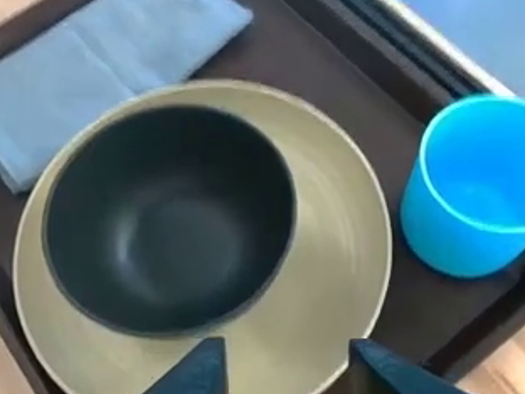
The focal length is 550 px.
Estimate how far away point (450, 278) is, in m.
0.367
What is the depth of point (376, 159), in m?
0.407
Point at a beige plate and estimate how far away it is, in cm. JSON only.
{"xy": [313, 312], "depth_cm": 36.4}
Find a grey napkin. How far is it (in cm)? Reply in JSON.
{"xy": [130, 44], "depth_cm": 45.8}
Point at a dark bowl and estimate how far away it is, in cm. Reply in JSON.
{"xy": [172, 204], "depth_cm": 37.7}
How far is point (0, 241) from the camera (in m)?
0.412
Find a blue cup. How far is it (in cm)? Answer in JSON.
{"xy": [493, 187], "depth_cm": 36.3}
